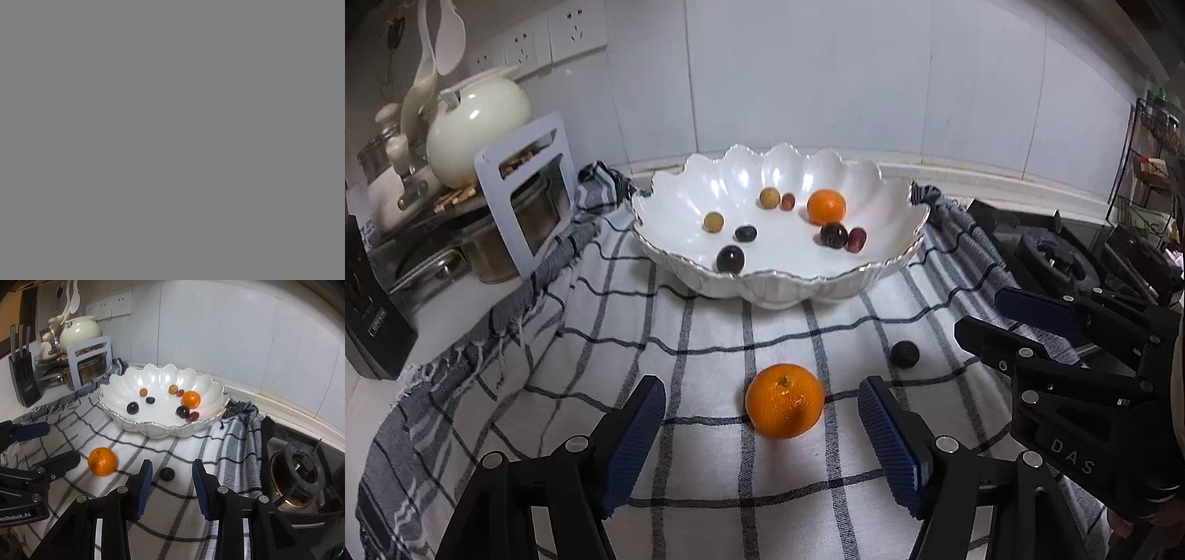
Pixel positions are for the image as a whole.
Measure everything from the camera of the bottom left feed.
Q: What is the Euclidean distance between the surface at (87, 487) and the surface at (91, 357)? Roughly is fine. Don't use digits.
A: four hundred fourteen millimetres
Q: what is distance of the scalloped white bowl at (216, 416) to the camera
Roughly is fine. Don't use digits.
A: two hundred twenty-seven millimetres
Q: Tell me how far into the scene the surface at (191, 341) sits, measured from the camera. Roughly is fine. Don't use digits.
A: three hundred seventy-three millimetres
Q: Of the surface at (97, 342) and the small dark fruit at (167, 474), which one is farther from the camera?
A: the surface at (97, 342)
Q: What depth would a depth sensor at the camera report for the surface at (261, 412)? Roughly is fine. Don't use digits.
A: three hundred seventy-five millimetres
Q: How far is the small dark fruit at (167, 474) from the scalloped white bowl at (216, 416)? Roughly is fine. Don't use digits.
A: one hundred twenty millimetres
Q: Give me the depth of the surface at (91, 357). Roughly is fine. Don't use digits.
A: three hundred ninety-four millimetres
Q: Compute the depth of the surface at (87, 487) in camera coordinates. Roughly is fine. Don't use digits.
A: one hundred seventy-one millimetres
